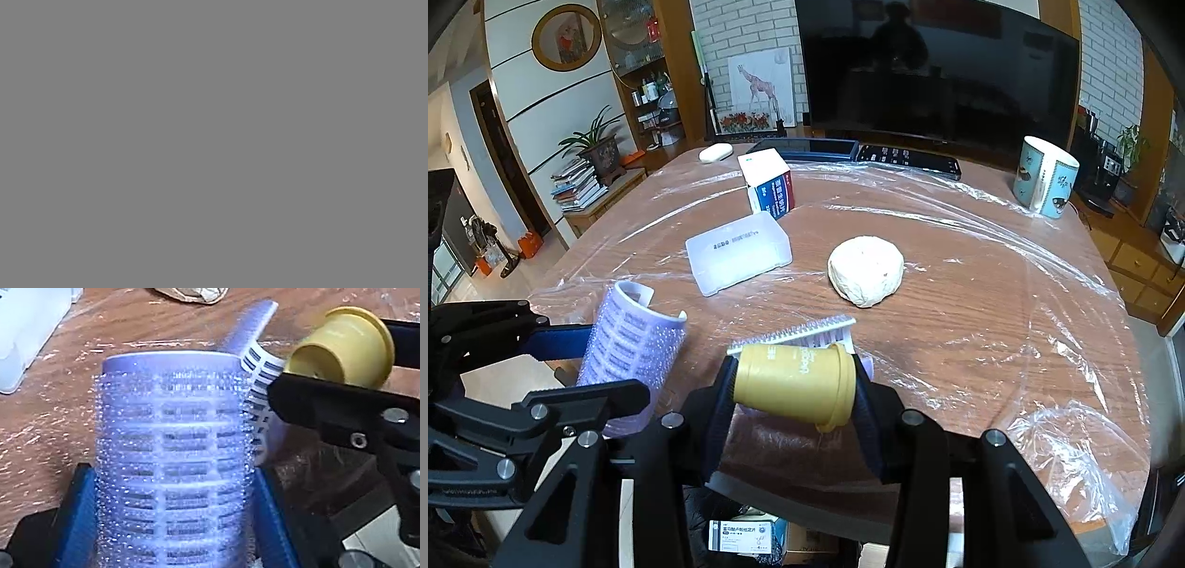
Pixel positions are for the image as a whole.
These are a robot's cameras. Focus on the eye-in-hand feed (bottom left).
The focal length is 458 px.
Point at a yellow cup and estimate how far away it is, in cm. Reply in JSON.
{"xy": [342, 346], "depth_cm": 14.6}
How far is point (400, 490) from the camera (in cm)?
9.6
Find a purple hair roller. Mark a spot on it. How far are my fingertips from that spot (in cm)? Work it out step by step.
Where the fingertips would meet: at (172, 489), depth: about 13.1 cm
Purple hair roller: at (174, 488), depth: about 10.0 cm
Forward = object depth - fingertip depth = 10.0 - 13.1 = -3.1 cm
Right of the fingertips: about 0.1 cm
Down from the fingertips: about -0.9 cm
Straight-line distance = sqrt(forward^2 + right^2 + down^2) = sqrt((-3.1)^2 + 0.1^2 + (-0.9)^2) = 3.2 cm
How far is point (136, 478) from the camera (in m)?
0.101
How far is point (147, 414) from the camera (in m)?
0.102
